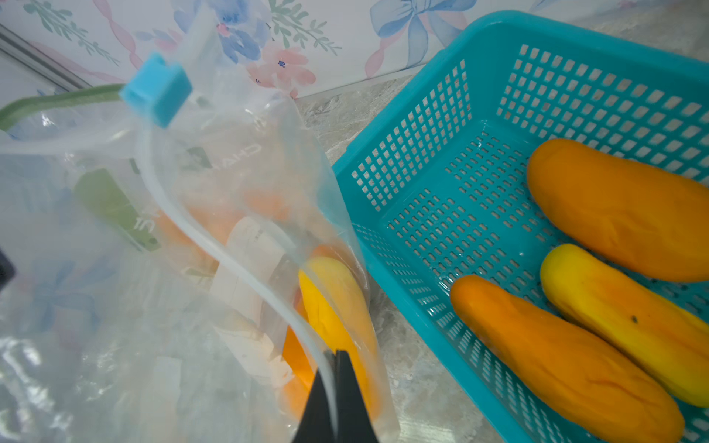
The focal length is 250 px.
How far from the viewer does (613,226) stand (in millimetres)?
210

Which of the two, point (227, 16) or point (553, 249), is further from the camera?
point (227, 16)

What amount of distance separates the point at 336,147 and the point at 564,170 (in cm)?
29.4

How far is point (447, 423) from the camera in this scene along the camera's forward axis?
0.810 feet

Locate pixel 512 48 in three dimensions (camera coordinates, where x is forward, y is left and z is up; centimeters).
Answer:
(26.1, -18.4, 17.0)

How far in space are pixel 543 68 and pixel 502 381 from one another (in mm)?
278

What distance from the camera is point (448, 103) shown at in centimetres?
29.7

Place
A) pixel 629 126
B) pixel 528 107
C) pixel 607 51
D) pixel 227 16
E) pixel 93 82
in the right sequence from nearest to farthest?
1. pixel 607 51
2. pixel 629 126
3. pixel 528 107
4. pixel 227 16
5. pixel 93 82

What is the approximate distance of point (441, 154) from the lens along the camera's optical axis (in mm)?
338

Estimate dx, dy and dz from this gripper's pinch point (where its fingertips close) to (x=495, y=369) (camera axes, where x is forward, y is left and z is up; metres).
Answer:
(0.111, -0.130, -0.064)

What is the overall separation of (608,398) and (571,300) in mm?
68

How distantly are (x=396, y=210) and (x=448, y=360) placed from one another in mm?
195

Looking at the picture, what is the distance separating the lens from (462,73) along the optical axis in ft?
0.929

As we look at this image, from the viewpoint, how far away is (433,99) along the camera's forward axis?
0.283m

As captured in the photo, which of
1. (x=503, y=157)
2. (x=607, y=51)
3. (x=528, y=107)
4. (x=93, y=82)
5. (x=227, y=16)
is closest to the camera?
(x=607, y=51)

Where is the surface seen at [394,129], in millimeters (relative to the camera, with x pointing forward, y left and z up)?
(284, -63, 99)

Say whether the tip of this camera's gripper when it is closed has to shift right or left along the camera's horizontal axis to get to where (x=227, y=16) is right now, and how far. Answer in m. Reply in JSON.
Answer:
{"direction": "left", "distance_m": 0.172}

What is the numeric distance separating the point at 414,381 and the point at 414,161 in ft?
0.785

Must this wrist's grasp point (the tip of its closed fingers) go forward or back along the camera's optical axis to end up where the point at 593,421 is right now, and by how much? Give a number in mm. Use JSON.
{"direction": "forward", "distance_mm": 75}

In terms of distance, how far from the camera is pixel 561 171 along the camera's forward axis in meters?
0.245

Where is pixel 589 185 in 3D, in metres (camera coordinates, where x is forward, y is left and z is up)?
(0.227, -0.230, 0.031)

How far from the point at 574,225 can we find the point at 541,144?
0.093 m

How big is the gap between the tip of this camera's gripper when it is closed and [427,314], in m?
0.122

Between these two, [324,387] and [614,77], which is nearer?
[324,387]

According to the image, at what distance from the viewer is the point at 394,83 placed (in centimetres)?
41.5

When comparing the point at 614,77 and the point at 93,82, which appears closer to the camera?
the point at 614,77

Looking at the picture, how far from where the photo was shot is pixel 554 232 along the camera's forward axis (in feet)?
0.869
